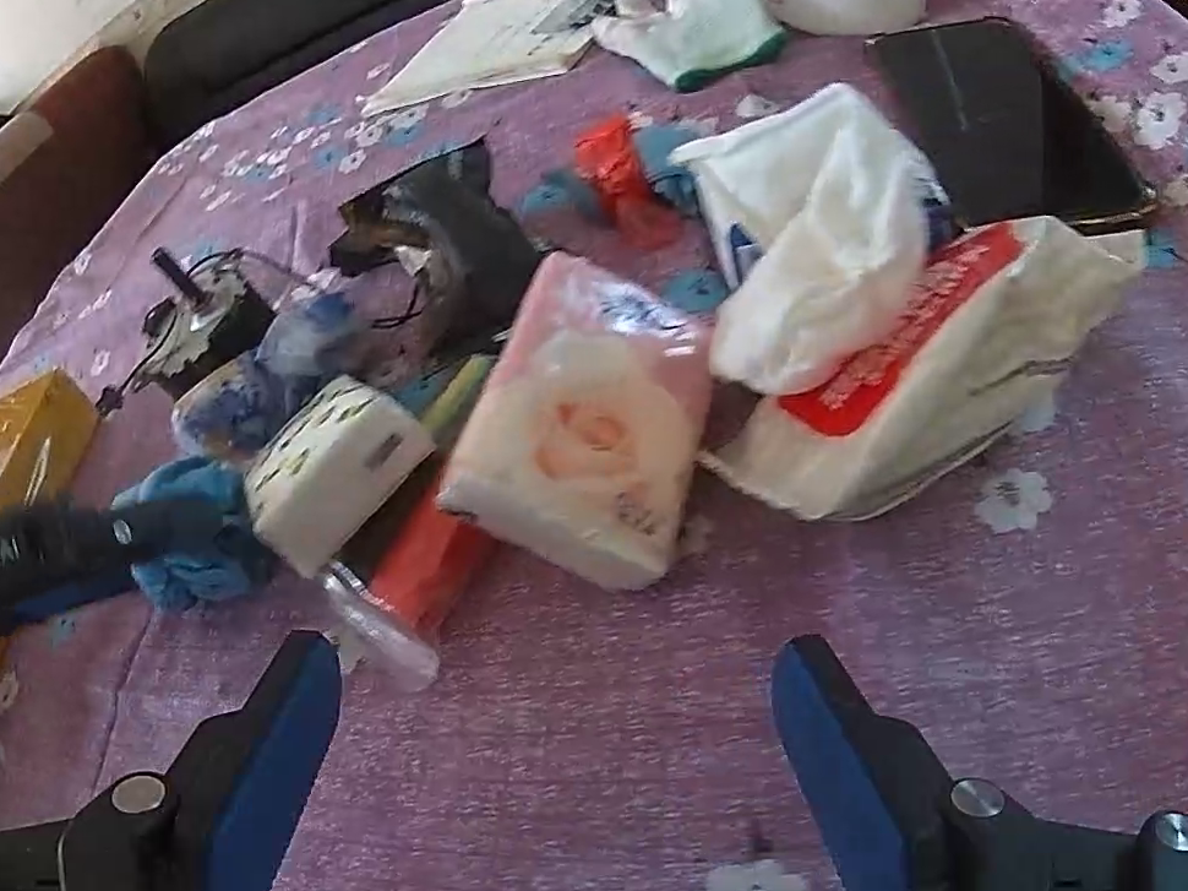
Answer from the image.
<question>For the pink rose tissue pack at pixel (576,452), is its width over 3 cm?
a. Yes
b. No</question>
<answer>a. Yes</answer>
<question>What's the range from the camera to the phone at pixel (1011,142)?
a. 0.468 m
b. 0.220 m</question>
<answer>b. 0.220 m</answer>
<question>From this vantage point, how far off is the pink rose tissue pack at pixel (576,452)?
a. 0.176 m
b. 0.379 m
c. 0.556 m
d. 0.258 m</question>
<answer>a. 0.176 m</answer>
